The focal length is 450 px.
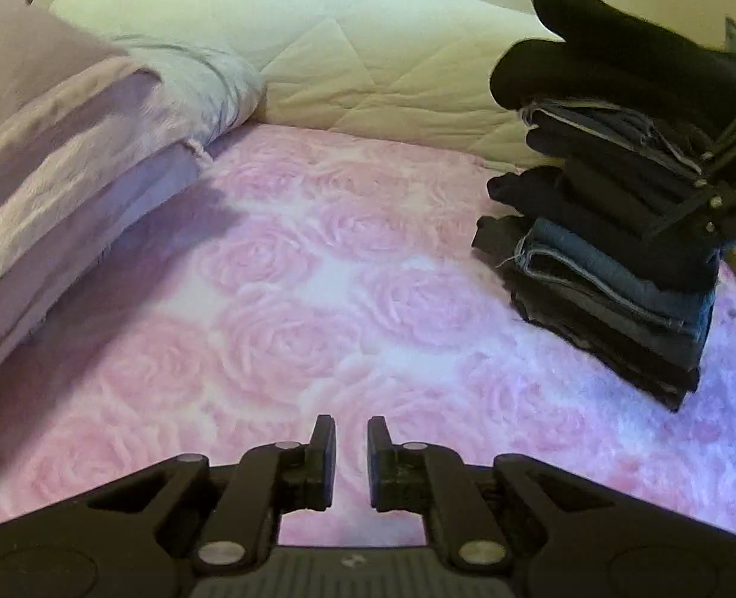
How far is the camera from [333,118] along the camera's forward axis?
69.1 centimetres

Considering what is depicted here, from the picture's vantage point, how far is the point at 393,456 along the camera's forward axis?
4.04 inches

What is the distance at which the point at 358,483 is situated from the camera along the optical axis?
27.2 cm

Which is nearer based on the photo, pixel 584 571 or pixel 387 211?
pixel 584 571

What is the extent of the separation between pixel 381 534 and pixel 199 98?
1.874 feet

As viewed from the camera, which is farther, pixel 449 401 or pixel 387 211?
pixel 387 211

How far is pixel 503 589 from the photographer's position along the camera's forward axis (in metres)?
0.05

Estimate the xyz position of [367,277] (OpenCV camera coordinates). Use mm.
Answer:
(-1, -21, 431)

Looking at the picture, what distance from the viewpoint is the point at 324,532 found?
0.805 ft

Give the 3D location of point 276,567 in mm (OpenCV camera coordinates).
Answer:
(-14, 40, 57)

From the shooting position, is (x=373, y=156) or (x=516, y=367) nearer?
(x=516, y=367)

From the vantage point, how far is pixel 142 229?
461mm

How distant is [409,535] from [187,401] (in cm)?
18.4

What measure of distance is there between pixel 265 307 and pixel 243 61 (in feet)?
1.56

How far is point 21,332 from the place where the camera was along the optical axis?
0.959ft

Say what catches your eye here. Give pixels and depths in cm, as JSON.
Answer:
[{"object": "pink rose-patterned blanket", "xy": [302, 307], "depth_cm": 38.9}, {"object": "cream quilted cover", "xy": [362, 56], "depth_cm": 61.9}, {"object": "black garment", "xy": [601, 62], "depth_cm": 28.6}, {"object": "lilac folded duvet", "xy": [4, 163], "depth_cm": 21.5}]

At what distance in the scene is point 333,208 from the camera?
0.52 meters

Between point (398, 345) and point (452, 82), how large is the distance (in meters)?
0.45
